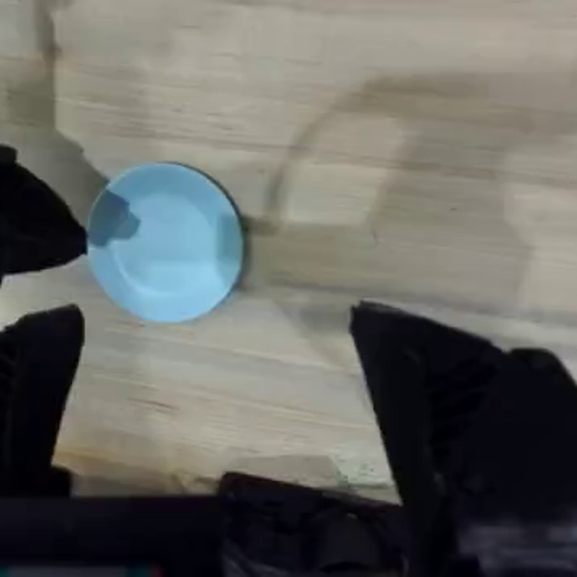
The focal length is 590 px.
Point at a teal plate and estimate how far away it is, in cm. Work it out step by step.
Pixel: (165, 231)
Opposite edges: (165, 164), (165, 321)
Span in the image = 321 − 164 = 157 px
Actual span ≈ 11.3 cm
Distance = focal length × actual span ÷ span in the image = 590 × 11.3 ÷ 157 = 42.5 cm
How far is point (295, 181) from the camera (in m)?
0.395
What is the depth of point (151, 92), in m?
0.400
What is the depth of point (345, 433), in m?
0.431
